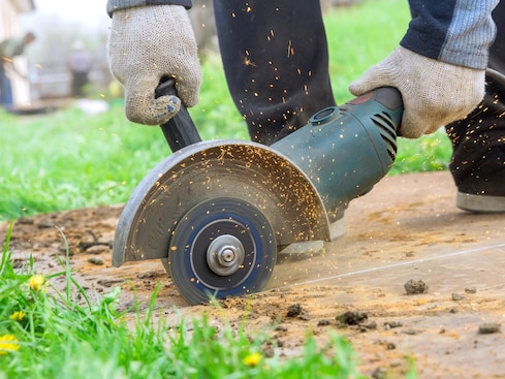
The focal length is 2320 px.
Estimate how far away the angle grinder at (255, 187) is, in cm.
257.7
